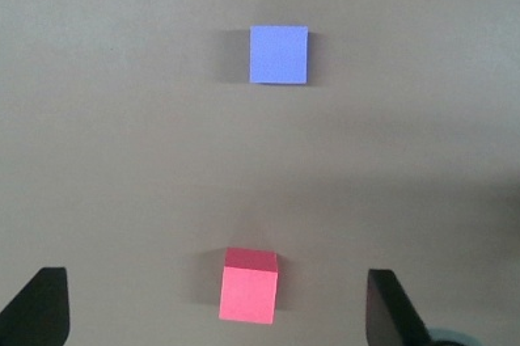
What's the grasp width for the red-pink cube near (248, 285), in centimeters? 6.1
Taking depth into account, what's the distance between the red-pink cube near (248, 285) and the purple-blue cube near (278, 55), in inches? 10.0
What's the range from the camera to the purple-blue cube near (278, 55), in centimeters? 53.9
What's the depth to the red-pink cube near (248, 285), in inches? 22.1
